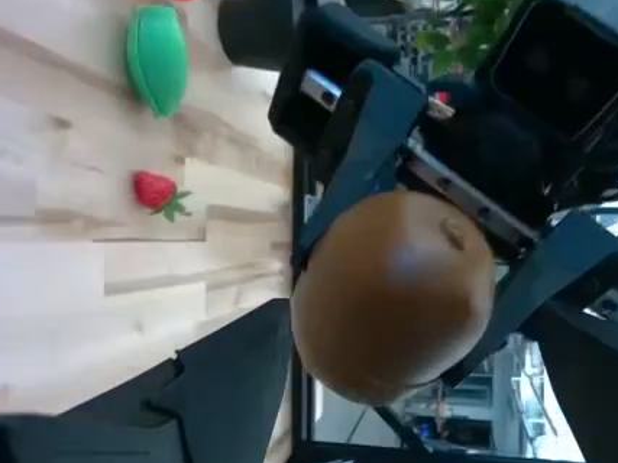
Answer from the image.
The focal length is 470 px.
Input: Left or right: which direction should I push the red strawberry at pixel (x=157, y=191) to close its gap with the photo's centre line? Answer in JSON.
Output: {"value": "right"}
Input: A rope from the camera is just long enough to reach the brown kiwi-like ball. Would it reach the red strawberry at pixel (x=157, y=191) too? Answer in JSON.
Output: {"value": "no"}
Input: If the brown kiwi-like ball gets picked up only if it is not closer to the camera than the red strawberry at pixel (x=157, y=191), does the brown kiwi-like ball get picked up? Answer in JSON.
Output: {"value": "no"}
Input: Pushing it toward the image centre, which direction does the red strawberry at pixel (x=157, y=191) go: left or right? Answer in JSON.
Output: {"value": "right"}
